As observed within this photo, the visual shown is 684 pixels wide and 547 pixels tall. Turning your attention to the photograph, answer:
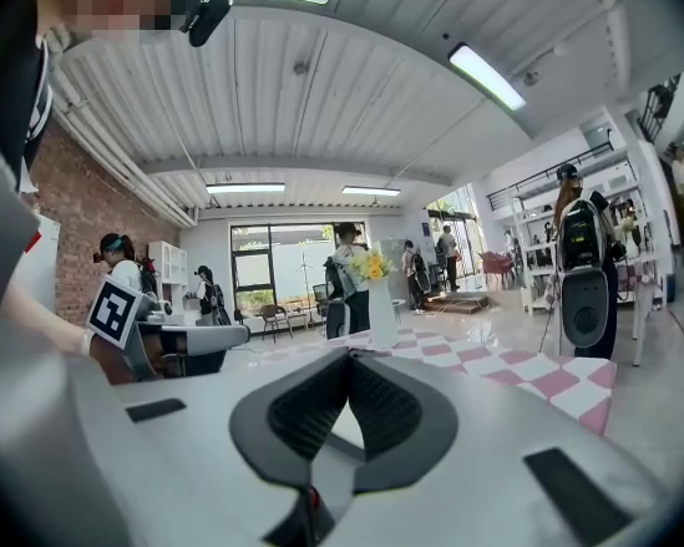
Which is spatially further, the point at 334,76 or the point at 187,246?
the point at 187,246

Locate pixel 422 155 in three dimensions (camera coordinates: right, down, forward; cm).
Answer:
(142.1, -204.1, 272.9)

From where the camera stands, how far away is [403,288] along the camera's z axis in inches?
174.66

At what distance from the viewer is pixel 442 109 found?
167.7 centimetres

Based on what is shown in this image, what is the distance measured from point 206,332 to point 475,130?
3.579 m

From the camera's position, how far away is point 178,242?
11.346 ft

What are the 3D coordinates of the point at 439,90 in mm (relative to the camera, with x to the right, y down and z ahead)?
(1110, -2048, 1390)

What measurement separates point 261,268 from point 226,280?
0.844 m

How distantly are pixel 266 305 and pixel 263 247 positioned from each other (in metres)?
1.359

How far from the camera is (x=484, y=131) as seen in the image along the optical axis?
6.485 feet

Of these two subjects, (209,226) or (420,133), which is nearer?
(420,133)

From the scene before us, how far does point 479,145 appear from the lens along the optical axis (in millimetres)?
2329

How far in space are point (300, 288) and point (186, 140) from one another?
3.570 m

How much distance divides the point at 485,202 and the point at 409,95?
4.377m

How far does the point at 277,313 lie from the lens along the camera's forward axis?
3.948 m

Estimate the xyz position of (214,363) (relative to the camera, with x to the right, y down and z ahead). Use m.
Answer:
(-0.168, 0.123, 0.216)

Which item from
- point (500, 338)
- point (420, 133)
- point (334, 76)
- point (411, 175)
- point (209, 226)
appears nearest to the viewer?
point (334, 76)

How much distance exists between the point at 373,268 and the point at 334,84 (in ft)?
6.687

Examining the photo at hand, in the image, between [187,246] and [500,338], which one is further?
[187,246]

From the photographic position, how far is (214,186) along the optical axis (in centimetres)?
229.4

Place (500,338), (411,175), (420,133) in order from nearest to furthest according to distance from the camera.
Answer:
(500,338) < (420,133) < (411,175)

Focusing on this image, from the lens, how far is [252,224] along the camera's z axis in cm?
413.3

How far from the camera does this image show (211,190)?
91.98 inches
